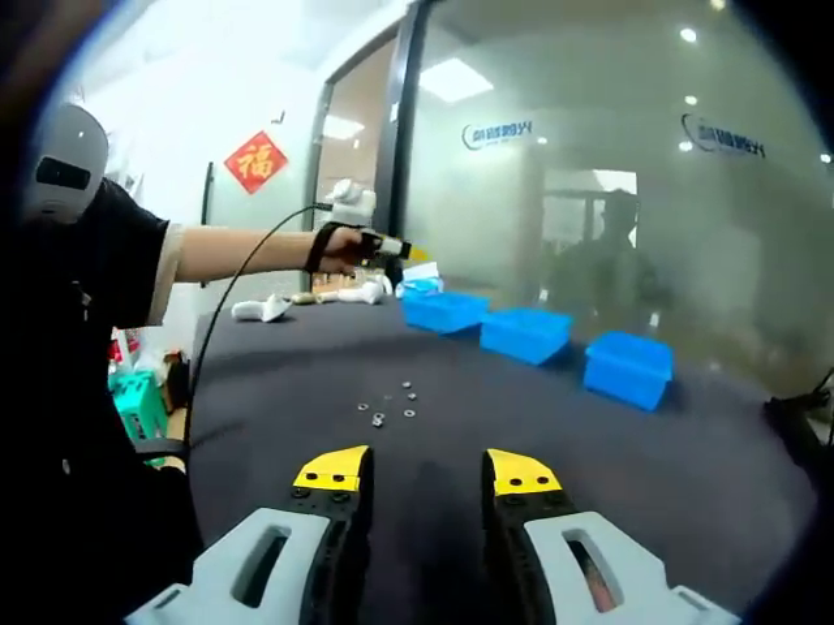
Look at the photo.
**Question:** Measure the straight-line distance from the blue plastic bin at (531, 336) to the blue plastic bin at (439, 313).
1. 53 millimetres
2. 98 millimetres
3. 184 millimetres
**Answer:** 3. 184 millimetres

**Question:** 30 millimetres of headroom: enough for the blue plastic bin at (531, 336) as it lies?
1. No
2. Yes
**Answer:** 1. No

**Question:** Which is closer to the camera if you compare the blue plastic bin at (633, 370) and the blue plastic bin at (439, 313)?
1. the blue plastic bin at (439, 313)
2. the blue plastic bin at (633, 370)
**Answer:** 2. the blue plastic bin at (633, 370)

